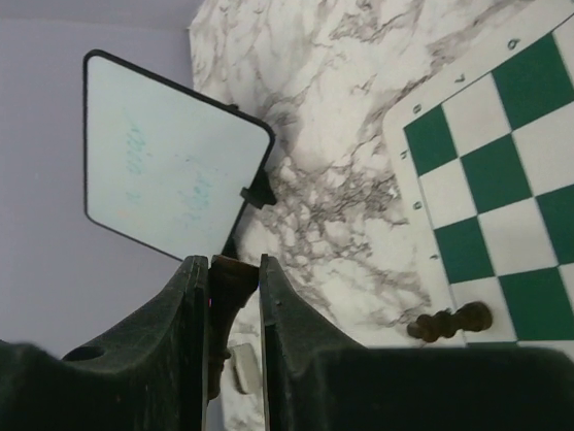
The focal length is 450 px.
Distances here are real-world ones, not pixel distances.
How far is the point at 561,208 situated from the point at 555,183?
0.013 meters

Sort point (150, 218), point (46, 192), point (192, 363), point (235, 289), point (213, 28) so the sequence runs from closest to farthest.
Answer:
point (192, 363) < point (235, 289) < point (150, 218) < point (213, 28) < point (46, 192)

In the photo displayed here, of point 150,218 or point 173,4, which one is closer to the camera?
point 150,218

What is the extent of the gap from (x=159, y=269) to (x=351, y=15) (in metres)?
0.543

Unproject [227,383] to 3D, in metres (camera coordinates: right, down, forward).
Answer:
(-0.099, 0.274, 0.729)

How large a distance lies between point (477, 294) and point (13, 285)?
25.96 inches

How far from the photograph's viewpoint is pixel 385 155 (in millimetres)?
345

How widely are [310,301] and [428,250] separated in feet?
0.585

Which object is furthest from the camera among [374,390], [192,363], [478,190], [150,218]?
[150,218]

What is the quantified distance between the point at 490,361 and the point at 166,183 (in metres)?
0.531

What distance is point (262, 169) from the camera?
1.592ft

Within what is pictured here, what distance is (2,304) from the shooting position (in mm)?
652

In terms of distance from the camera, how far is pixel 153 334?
0.263 ft

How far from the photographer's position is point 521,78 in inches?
9.61

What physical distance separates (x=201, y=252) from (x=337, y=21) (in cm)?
36.4

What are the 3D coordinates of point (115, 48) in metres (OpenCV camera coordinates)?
(-0.289, -0.282, 0.728)

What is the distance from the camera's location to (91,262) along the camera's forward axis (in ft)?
2.327

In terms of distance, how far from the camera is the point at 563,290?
0.237m

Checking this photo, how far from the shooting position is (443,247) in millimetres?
303

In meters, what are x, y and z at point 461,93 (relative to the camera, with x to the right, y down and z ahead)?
(0.105, -0.074, 0.278)

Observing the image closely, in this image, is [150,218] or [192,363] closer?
[192,363]

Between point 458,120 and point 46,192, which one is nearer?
point 458,120

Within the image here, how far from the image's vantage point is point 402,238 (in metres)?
0.337
